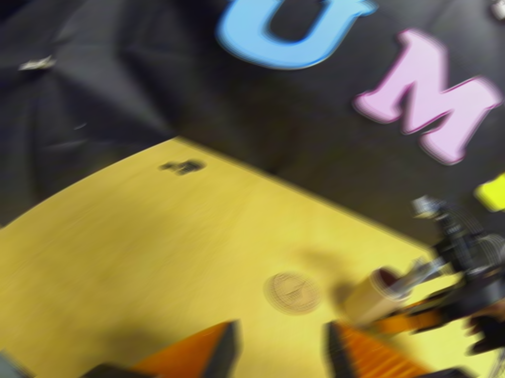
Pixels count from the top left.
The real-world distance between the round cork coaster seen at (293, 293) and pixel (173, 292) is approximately 18 centimeters.
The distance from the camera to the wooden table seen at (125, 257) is 30 centimeters.
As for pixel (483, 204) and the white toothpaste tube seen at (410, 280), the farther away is pixel (483, 204).
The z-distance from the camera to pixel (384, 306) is 29 centimeters.
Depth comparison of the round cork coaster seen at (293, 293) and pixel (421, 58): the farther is pixel (421, 58).
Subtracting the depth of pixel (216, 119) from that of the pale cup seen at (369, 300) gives -37 centimeters.
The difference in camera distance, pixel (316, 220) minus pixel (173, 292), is 33 centimeters.
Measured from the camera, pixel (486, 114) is 43 centimeters away.
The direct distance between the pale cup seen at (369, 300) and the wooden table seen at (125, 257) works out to 36 centimeters.
